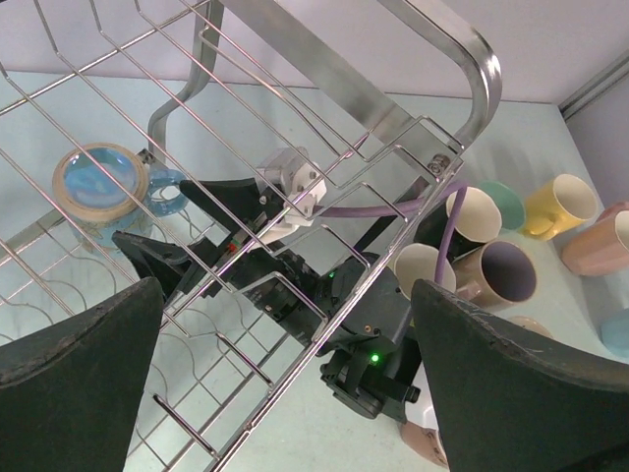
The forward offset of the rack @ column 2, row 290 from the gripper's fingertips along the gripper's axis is 158 millimetres.
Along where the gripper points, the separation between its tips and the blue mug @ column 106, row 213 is 181 millimetres.
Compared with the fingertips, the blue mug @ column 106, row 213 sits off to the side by 167 millimetres left.
